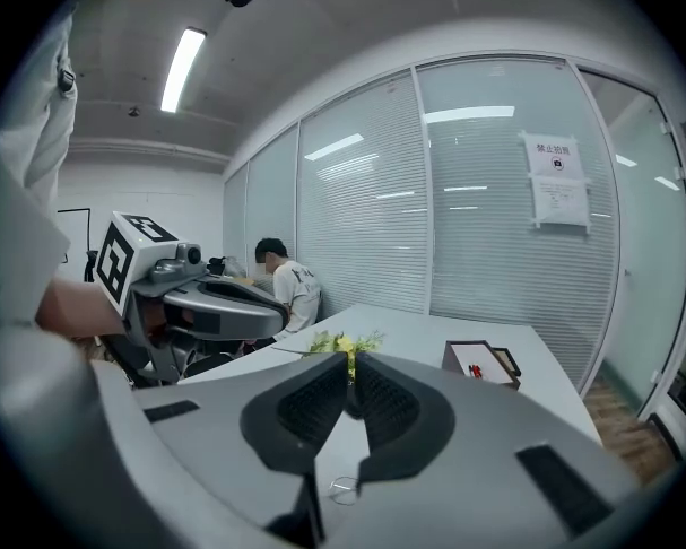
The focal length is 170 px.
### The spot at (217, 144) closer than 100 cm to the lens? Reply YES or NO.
NO.

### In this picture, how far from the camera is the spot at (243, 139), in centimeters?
About 210.5 cm.

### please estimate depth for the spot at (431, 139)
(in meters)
About 0.749 m.

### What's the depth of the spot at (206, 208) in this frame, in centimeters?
About 252.8 cm.

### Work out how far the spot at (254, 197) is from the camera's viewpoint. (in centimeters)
About 192.6 cm.

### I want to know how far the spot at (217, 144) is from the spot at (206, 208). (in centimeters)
About 117.8 cm.

